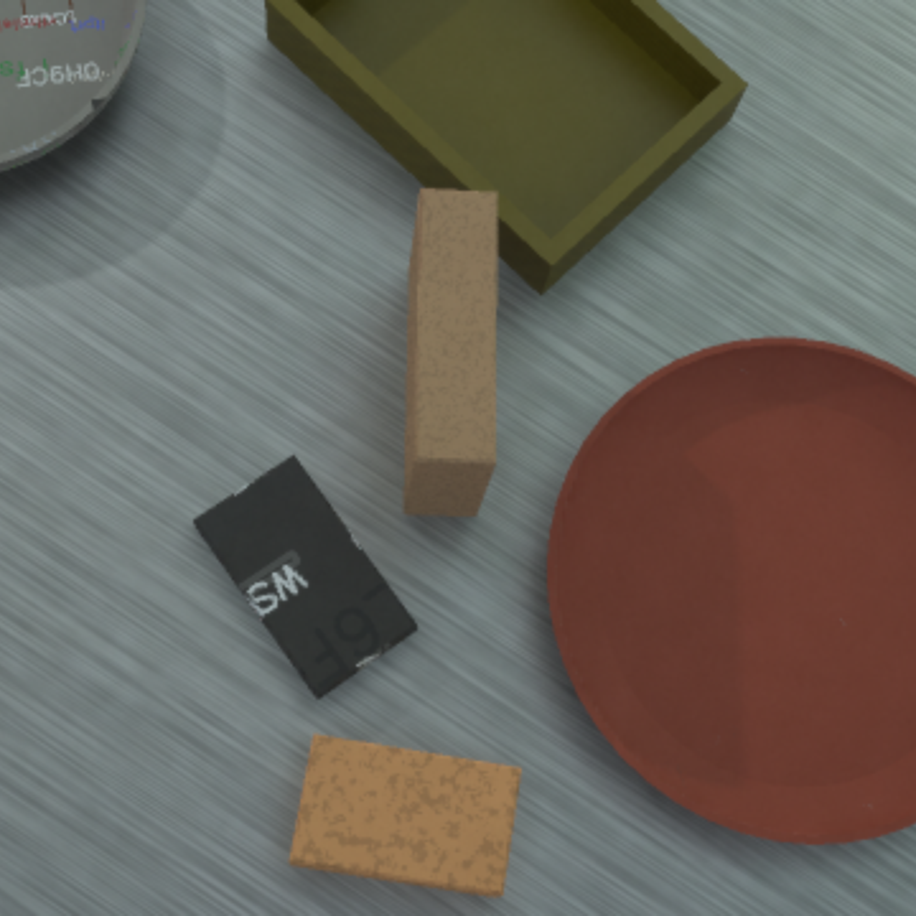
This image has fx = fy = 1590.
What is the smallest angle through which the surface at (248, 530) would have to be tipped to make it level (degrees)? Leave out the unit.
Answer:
0
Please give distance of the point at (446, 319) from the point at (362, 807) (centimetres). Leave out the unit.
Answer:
11.7
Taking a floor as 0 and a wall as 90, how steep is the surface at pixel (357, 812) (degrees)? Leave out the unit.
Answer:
0
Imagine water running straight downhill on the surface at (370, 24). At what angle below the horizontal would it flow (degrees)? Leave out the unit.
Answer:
0
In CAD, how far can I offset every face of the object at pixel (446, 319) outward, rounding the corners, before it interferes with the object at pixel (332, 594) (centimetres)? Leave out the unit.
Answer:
1.5
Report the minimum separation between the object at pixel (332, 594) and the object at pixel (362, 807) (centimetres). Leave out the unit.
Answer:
1.0
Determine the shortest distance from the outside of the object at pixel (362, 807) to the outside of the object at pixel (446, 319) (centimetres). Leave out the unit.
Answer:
6.2
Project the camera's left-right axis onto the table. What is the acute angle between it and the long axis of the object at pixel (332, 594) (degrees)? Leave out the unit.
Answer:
54
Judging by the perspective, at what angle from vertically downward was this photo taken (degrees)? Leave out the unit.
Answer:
18
